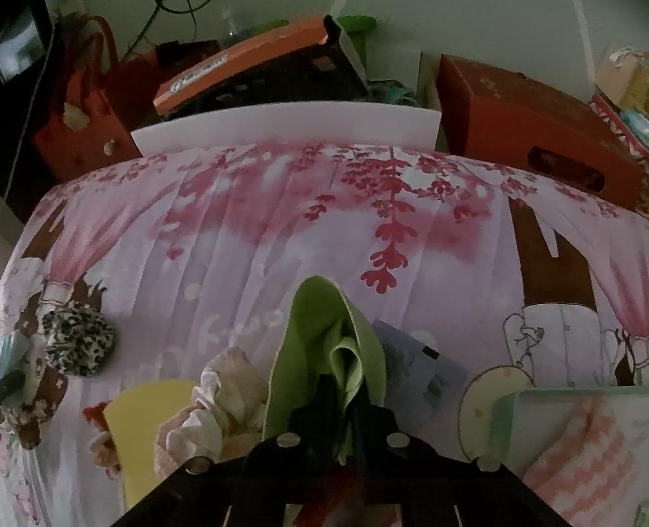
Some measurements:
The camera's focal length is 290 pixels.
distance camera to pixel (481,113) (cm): 29
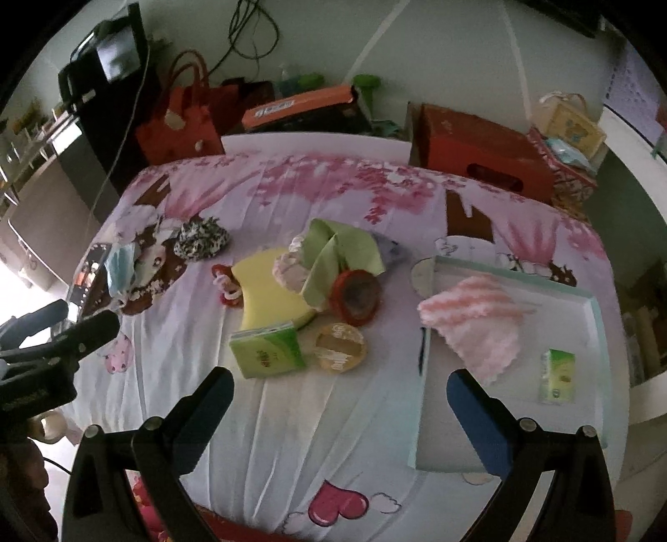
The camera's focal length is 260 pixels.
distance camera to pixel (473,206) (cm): 37
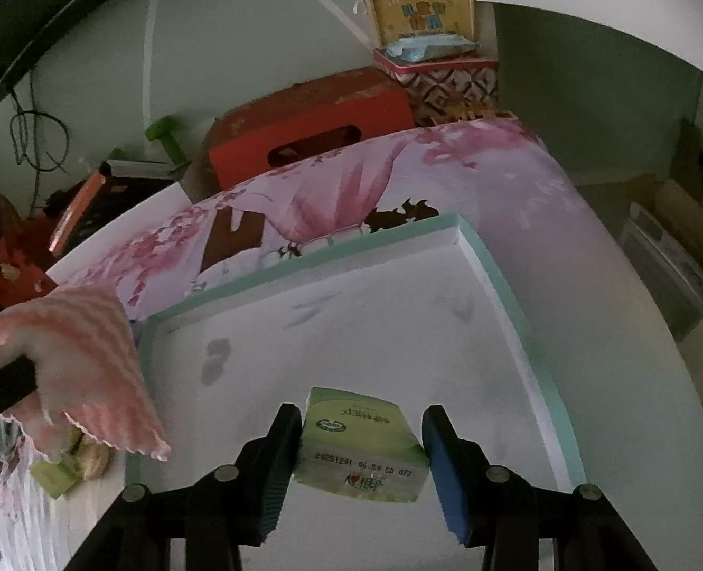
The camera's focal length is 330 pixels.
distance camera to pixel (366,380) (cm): 20
